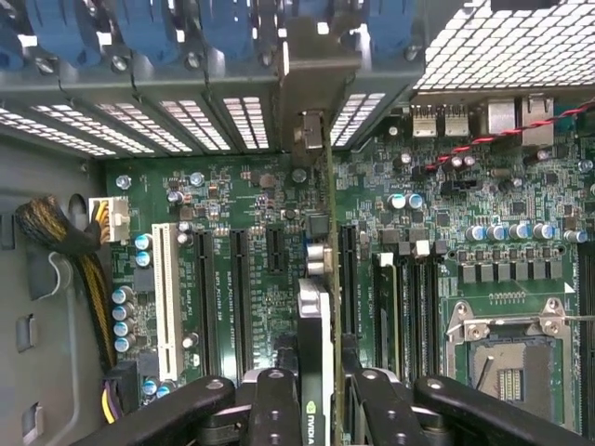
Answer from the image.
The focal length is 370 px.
depth to point (87,147) (mm): 175
green motherboard pixel: (465,194)
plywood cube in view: No.
